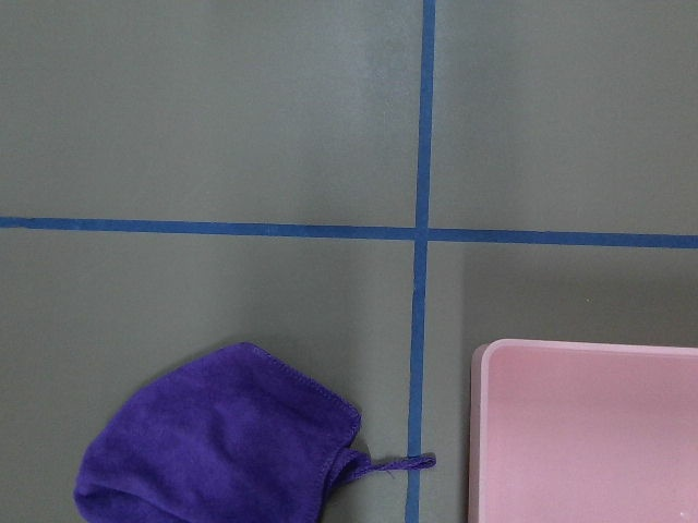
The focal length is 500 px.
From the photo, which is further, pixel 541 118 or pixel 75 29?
pixel 75 29

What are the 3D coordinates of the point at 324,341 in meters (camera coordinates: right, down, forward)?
(-0.021, 0.065, 0.400)

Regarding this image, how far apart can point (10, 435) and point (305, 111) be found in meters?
0.365

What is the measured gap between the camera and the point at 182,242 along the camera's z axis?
0.418 meters

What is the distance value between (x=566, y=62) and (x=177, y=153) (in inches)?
12.83

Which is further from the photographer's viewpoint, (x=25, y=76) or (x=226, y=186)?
(x=25, y=76)

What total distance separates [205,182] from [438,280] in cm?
20.8

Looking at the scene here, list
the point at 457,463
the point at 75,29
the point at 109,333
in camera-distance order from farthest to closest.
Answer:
the point at 75,29
the point at 109,333
the point at 457,463

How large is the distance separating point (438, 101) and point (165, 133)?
230 millimetres

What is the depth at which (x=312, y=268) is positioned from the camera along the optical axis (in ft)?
1.330

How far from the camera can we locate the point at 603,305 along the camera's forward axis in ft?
1.247

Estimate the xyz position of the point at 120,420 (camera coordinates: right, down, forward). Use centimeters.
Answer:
(-17.7, 12.4, 38.9)

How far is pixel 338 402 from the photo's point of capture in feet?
1.275

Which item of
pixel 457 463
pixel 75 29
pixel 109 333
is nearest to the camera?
pixel 457 463

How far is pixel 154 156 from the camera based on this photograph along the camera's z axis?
0.427m

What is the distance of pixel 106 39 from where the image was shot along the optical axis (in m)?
0.442

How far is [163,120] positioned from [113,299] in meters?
0.156

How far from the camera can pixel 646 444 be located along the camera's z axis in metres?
0.364

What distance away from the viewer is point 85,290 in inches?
16.63

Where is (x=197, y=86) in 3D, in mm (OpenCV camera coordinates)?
(-130, -148, 429)

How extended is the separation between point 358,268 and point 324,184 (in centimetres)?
7.4

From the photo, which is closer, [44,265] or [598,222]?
[598,222]

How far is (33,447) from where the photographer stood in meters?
0.416
